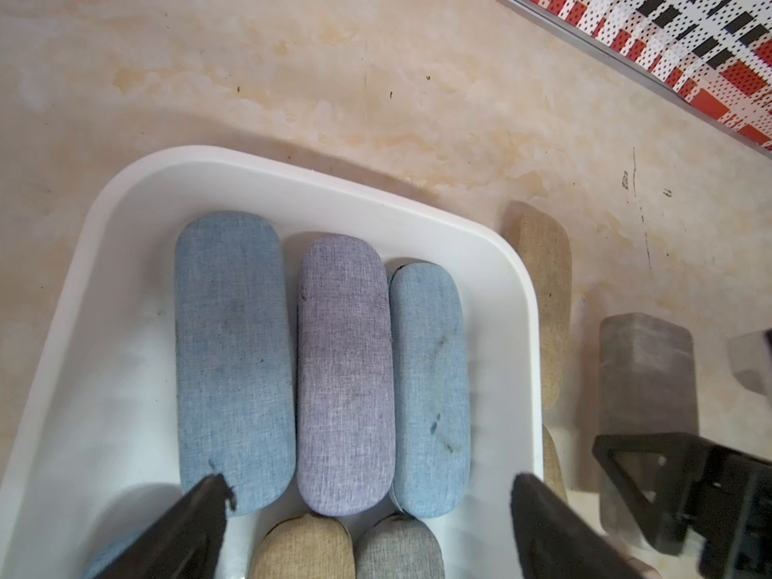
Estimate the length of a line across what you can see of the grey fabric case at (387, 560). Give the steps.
Physical size ≈ 5.4 cm
Edge pixels: (355, 560), (442, 560)
Size in the image = 442 - 355 = 87 px
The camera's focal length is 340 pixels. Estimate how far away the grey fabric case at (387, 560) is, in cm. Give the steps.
Distance = focal length × physical size / size in the image = 340 × 5.4 / 87 = 21.1 cm
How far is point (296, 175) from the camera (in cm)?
18.2
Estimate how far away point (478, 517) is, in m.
0.23
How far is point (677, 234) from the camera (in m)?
0.42
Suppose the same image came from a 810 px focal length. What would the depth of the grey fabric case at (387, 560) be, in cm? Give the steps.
Distance = focal length × physical size / size in the image = 810 × 5.4 / 87 = 50.3 cm
